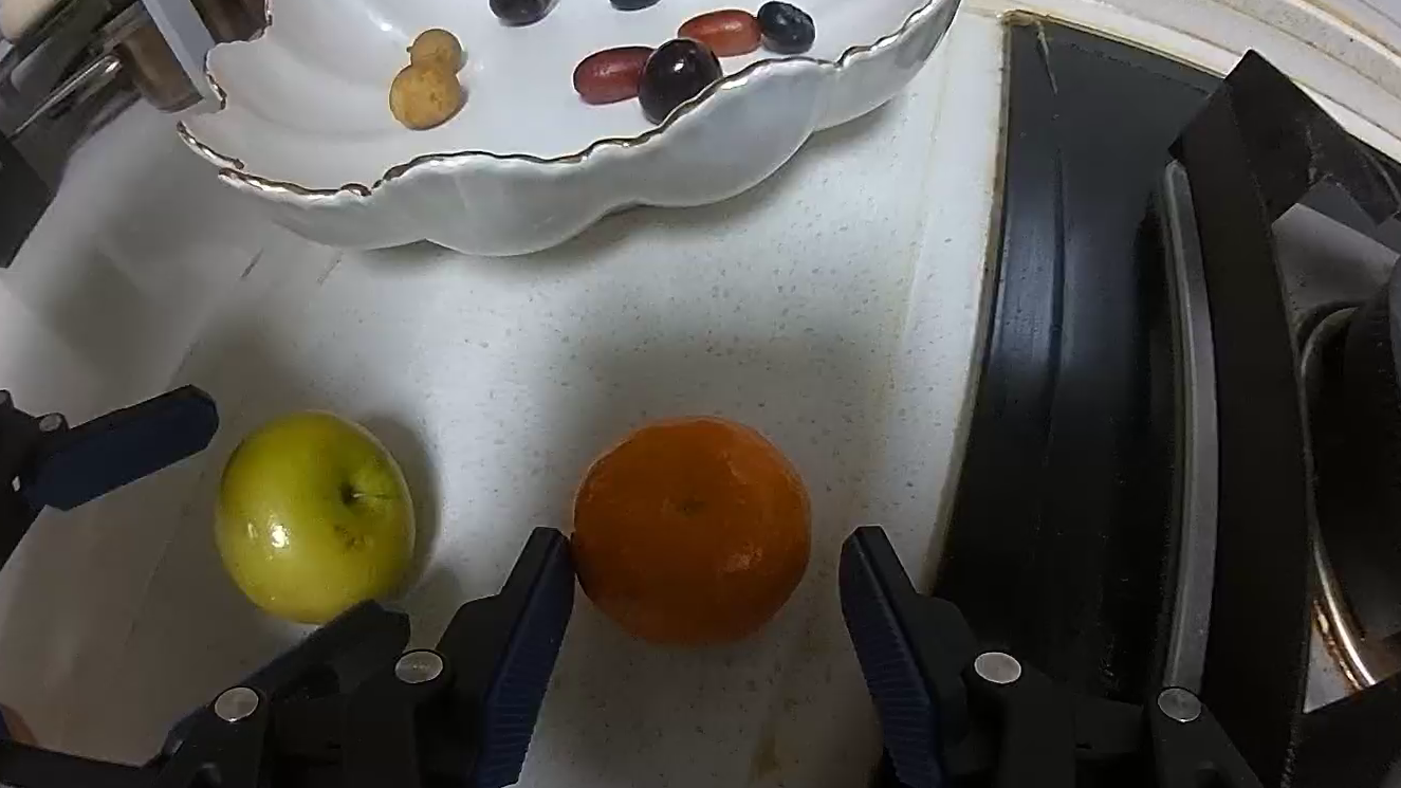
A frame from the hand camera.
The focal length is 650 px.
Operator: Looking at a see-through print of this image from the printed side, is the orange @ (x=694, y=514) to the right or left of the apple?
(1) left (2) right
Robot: (2)
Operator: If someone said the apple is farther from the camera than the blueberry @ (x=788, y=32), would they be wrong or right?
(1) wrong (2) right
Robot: (1)
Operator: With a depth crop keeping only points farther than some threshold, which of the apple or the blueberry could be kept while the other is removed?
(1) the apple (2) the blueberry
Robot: (2)
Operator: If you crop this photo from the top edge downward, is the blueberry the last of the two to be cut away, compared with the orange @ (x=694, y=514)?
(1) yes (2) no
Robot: (2)
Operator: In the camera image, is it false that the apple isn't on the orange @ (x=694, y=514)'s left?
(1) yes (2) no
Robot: (1)
